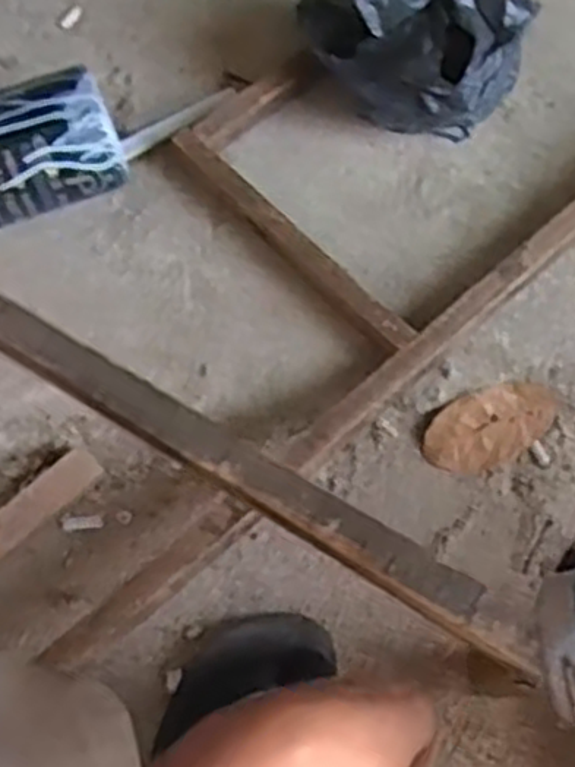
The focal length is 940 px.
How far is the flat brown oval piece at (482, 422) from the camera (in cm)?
78.9
